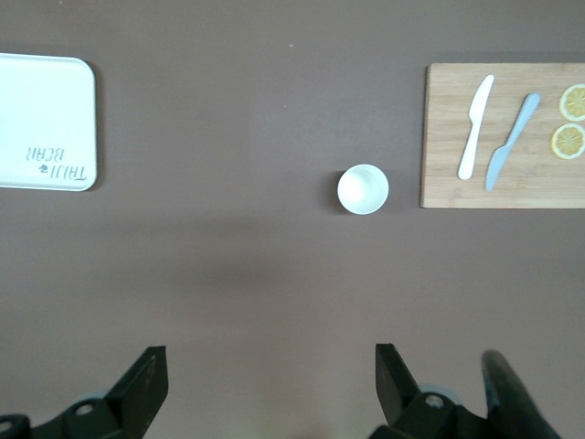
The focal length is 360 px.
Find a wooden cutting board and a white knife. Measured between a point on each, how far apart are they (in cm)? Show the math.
Wooden cutting board: at (539, 180), depth ≈ 60.1 cm
White knife: at (480, 100), depth ≈ 57.9 cm
Offset in the image plane ≈ 17.3 cm
Depth offset = 60.1 − 57.9 = 2.2 cm
Straight-line distance = √(offset in the image plane² + depth offset²) = √(17.3² + 2.2²) = 17.4 cm
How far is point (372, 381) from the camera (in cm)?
67.0
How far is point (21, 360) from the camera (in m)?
0.67
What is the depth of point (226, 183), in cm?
61.7
